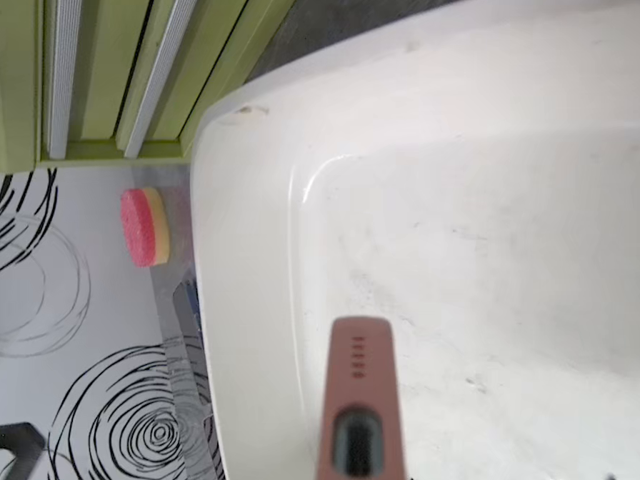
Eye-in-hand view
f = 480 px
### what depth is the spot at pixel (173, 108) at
Estimated at 46.3 cm.

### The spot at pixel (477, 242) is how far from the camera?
22.4 cm.

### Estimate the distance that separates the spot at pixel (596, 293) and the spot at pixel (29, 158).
Around 45.3 cm.

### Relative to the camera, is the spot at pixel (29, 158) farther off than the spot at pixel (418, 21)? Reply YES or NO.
YES

